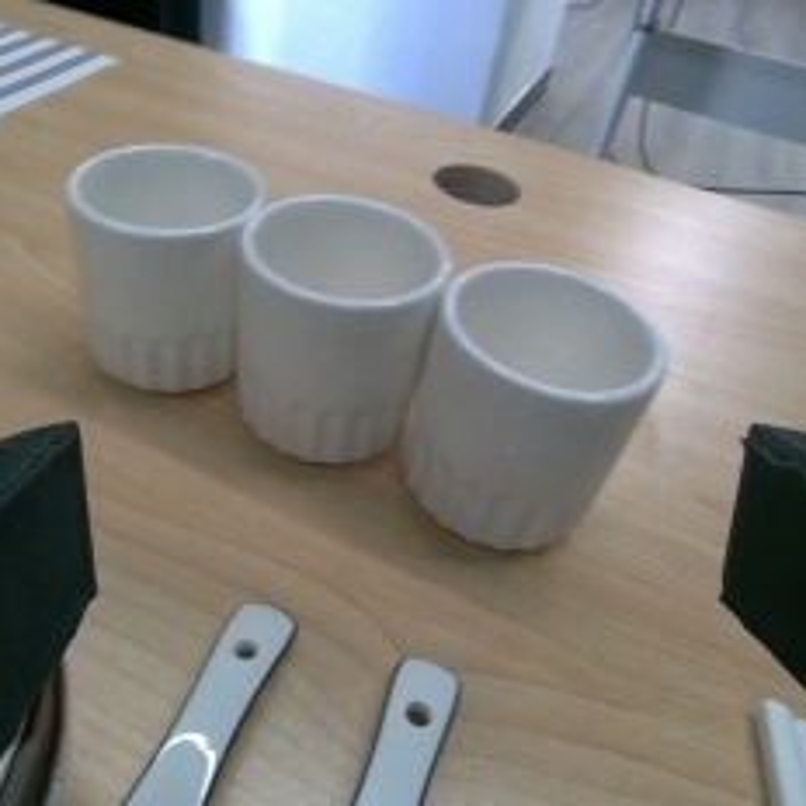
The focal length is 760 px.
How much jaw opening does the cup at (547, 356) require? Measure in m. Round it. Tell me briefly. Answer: Roughly 0.06 metres.
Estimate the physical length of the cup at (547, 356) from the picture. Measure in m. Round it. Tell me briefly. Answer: About 0.09 metres, I think.
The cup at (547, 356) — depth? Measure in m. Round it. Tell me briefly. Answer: Roughly 0.24 metres from the viewpoint.
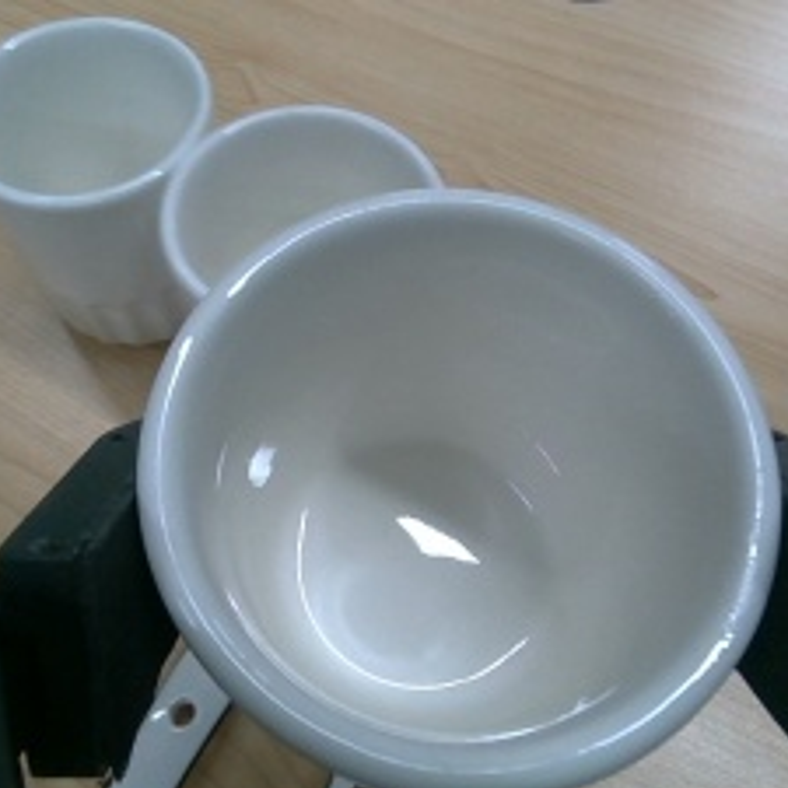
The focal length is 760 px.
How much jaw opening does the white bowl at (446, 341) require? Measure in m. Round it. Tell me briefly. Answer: Roughly 0.05 metres.
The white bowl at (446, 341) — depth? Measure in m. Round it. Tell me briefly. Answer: Roughly 0.09 metres from the viewpoint.
